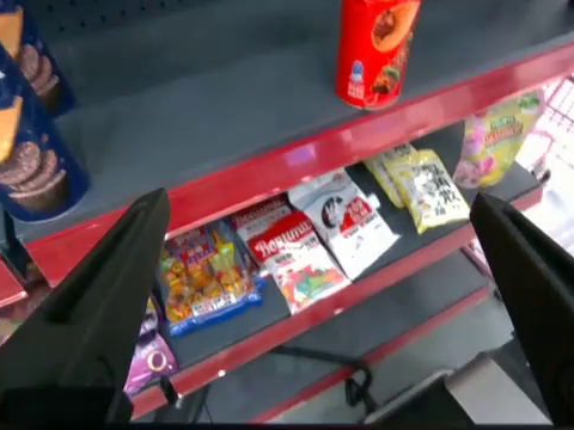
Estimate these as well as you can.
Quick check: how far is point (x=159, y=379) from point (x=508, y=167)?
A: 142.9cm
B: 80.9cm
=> B
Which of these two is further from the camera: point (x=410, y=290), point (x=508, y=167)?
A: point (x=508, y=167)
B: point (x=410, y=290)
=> B
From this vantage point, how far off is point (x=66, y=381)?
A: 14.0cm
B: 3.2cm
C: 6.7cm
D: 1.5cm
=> C
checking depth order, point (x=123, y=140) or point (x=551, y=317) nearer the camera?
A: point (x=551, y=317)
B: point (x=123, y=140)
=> A
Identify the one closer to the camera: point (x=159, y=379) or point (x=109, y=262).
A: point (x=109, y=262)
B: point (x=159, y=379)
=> A
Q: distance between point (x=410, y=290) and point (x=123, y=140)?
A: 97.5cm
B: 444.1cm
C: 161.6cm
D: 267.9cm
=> A
